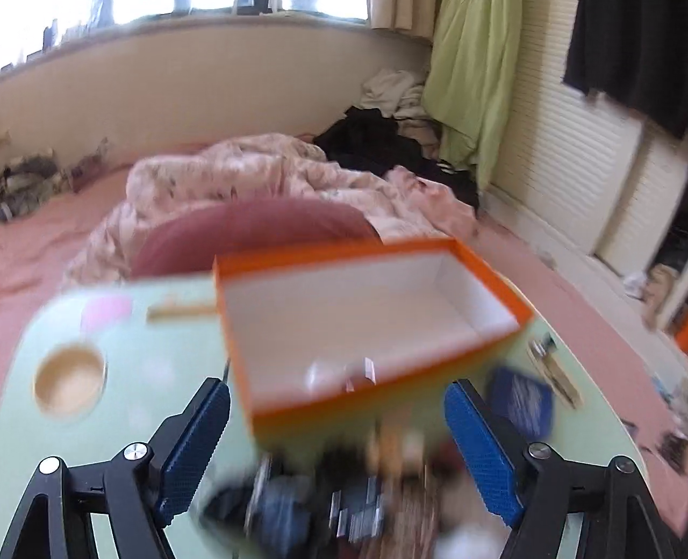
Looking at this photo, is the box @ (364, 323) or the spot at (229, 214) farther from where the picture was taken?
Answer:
The spot at (229, 214).
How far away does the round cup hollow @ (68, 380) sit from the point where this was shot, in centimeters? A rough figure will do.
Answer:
19 cm.
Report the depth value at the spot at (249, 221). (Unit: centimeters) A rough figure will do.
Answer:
36 cm.
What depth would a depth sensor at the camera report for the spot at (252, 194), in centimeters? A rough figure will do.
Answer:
60 cm.
